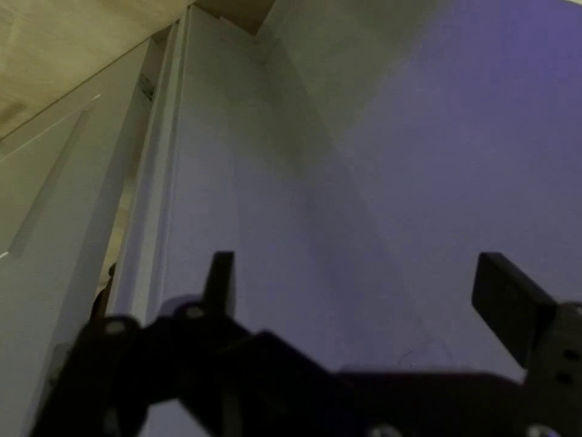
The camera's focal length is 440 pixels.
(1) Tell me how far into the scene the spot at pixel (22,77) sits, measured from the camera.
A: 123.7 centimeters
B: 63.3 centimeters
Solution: A
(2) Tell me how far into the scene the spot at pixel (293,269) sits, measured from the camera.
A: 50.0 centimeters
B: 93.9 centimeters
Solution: A
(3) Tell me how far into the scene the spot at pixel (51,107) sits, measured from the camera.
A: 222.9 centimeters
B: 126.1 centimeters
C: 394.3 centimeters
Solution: B
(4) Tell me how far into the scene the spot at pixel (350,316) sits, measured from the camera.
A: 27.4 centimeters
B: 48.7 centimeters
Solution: B
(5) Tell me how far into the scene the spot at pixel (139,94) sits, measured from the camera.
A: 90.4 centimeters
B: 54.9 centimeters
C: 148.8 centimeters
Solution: A
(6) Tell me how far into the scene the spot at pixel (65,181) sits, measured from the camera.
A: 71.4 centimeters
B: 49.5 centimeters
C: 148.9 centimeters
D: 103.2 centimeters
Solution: A
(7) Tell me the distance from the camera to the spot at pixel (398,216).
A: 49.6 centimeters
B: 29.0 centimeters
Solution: A
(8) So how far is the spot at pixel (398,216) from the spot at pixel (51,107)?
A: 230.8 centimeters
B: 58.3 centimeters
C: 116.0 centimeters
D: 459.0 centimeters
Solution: C
